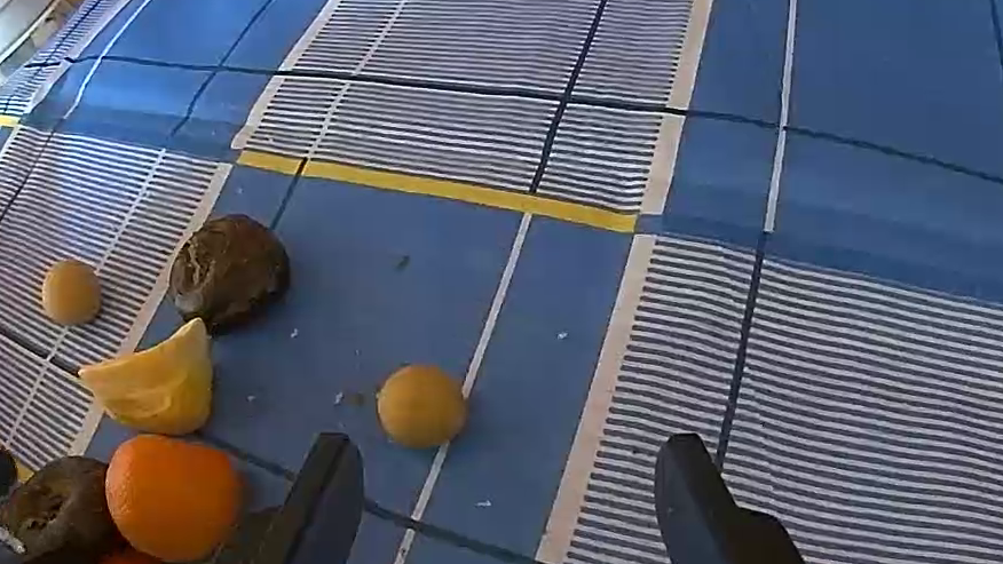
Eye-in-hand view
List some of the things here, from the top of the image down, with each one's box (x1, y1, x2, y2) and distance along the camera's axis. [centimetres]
- dark brown dried mushroom: [169, 215, 290, 333]; 22.3 cm
- yellow lemon wedge: [78, 318, 214, 435]; 19.8 cm

